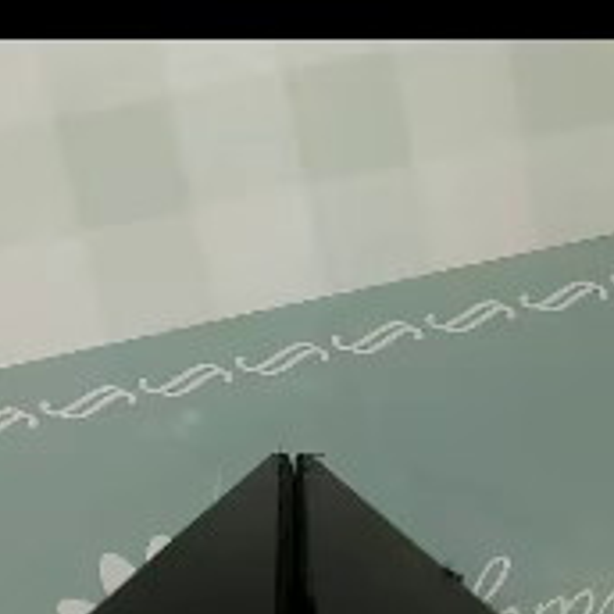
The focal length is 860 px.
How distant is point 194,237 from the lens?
0.304 meters

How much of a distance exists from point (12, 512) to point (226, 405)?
0.282 ft

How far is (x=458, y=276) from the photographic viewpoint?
31.6 cm

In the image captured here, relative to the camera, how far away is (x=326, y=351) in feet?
1.027

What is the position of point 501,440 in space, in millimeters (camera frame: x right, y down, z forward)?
(74, 51, 322)

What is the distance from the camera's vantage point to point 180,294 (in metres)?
0.306

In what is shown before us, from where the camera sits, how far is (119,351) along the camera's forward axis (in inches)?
12.03

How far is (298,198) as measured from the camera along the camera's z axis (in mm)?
306

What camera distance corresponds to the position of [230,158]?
11.91 inches

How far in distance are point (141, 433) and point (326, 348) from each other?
0.074 m

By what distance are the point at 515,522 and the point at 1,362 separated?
20.0 cm

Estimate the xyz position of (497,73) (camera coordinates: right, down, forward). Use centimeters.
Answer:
(6.7, -8.3, 30.8)

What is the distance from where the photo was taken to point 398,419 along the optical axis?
318mm

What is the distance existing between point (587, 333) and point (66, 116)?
0.204 m

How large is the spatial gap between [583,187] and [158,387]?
0.171m

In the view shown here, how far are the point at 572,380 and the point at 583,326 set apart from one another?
0.021 m

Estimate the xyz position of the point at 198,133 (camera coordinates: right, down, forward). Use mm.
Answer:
(-38, -60, 300)

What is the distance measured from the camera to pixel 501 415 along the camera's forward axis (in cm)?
32.2
